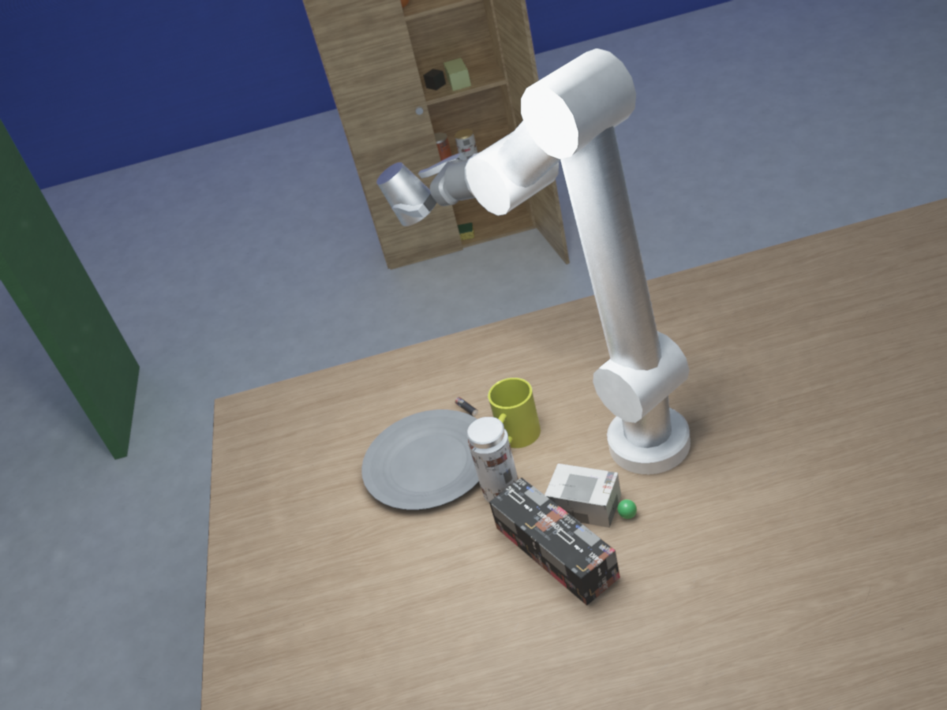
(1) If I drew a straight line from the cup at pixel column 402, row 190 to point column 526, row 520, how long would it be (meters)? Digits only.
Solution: 0.62
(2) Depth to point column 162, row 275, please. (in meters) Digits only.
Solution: 3.94
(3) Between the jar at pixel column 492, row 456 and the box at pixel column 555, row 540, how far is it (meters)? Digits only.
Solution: 0.16
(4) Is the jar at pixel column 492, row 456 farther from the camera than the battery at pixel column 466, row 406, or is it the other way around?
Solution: battery
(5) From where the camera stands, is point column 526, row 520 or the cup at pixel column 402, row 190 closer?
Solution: point column 526, row 520
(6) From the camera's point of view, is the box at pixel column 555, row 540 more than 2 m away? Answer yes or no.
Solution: no
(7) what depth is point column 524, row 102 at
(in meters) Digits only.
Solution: 1.23
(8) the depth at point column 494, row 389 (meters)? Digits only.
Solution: 1.63
